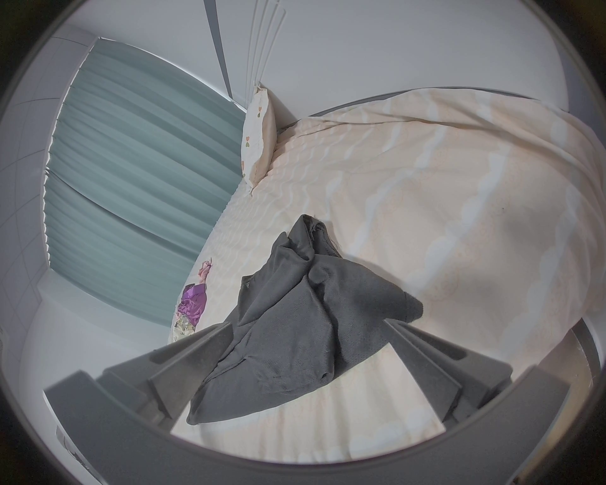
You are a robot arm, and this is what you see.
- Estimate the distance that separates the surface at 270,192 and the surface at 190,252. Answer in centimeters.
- About 170.2cm
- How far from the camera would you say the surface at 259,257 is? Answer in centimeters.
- About 34.1cm
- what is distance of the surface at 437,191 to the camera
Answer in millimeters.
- About 119mm
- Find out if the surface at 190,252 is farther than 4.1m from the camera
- No
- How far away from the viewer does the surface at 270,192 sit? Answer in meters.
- About 0.481m
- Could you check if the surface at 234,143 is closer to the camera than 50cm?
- No
